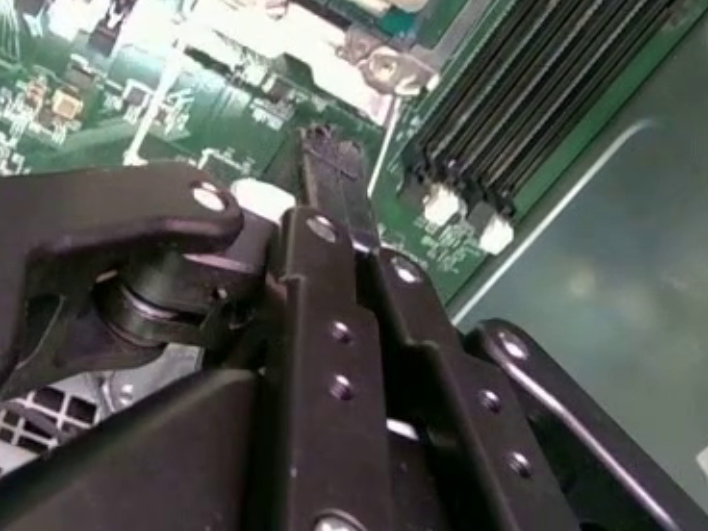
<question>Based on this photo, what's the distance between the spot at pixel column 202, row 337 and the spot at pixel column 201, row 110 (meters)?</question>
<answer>0.118 m</answer>
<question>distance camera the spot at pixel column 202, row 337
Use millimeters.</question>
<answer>114 mm</answer>
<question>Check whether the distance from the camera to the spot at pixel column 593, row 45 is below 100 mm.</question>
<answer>nope</answer>
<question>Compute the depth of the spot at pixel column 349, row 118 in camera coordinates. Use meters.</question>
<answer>0.222 m</answer>
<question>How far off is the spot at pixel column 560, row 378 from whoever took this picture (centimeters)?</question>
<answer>12.3 cm</answer>
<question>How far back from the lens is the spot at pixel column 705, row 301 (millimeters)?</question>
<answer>180 mm</answer>
